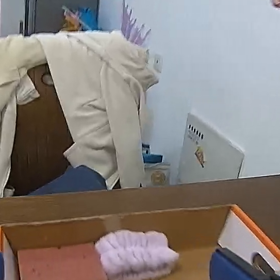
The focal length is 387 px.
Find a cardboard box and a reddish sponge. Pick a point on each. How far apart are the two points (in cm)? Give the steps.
Cardboard box: pixel (258, 237), depth ≈ 46.7 cm
Reddish sponge: pixel (59, 271), depth ≈ 43.5 cm
Difference across the image ≈ 25.2 cm
Depth difference = 46.7 − 43.5 = 3.2 cm
Distance = √(difference across the image² + depth difference²) = √(25.2² + 3.2²) = 25.4 cm
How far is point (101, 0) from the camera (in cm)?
280.1
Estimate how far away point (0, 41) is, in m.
1.035
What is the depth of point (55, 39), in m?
1.079
